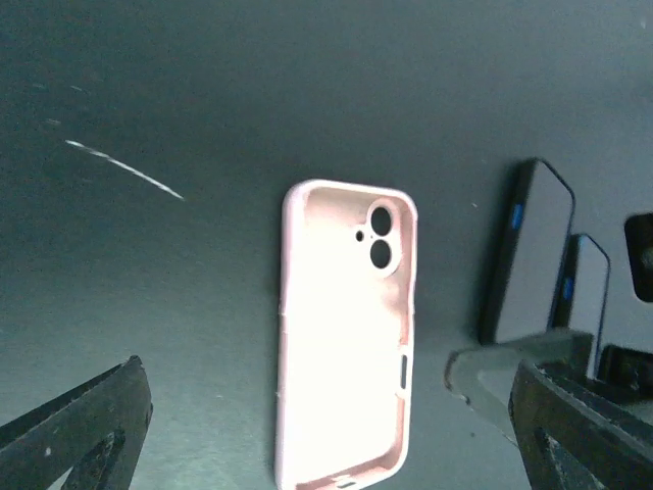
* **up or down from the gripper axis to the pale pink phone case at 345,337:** down
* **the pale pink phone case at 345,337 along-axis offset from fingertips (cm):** 9.3
